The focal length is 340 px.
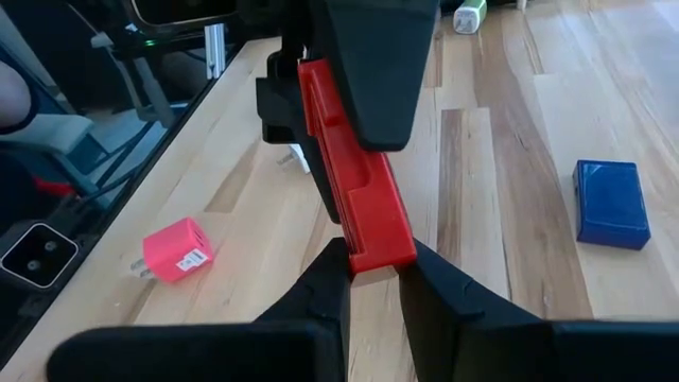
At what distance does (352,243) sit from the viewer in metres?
0.085

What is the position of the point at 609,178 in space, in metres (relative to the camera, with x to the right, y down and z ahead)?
(0.178, -0.010, 0.229)

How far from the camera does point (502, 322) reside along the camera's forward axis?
58 millimetres

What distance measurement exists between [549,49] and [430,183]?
22.7cm

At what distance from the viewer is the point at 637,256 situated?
0.209 metres

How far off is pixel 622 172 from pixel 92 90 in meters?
3.062

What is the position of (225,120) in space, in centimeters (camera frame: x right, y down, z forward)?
(-14.7, -8.9, 42.2)

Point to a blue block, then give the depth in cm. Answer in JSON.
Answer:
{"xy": [612, 204], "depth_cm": 21.6}

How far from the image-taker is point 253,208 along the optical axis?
1.022 ft

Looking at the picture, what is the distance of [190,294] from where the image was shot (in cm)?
26.5

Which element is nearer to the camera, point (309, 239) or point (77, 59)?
point (309, 239)

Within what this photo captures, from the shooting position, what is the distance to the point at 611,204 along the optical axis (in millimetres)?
217

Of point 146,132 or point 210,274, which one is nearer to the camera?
point 210,274

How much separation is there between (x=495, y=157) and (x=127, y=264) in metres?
0.331

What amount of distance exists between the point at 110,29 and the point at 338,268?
731 mm

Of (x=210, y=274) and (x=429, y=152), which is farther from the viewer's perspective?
(x=429, y=152)

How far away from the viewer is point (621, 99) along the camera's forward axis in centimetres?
29.8

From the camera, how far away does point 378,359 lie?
0.204 meters
